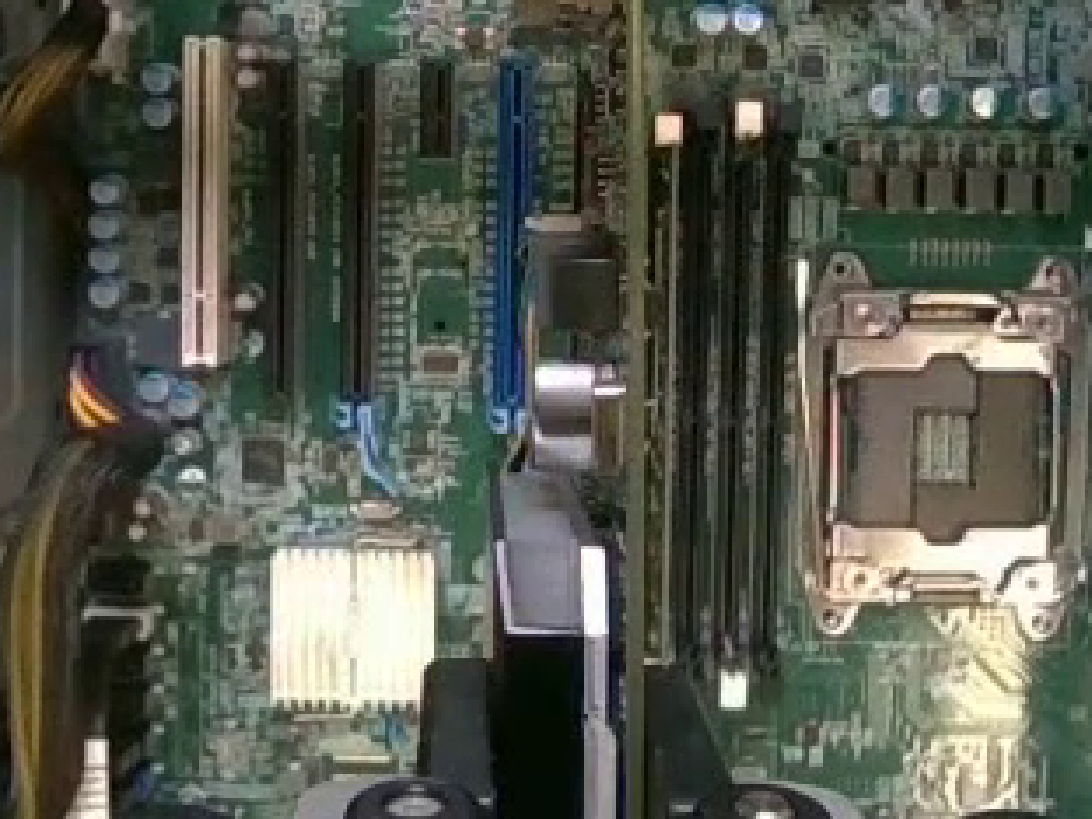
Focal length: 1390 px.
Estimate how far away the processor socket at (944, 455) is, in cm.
37.0
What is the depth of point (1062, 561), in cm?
36.6
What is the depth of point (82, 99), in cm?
36.6
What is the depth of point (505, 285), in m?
0.36
